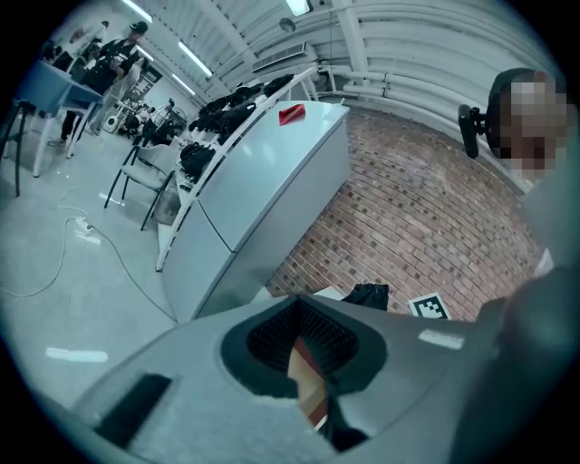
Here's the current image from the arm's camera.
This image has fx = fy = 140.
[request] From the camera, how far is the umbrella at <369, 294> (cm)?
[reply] Around 25.1 centimetres.
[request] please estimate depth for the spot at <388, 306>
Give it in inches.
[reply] Around 27.6 inches.
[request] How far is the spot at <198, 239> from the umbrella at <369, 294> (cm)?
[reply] Around 77.2 centimetres.
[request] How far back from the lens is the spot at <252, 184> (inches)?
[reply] Around 22.8 inches.
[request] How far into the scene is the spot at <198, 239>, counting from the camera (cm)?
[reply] Around 63.4 centimetres.
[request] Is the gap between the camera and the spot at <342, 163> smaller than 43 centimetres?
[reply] No.
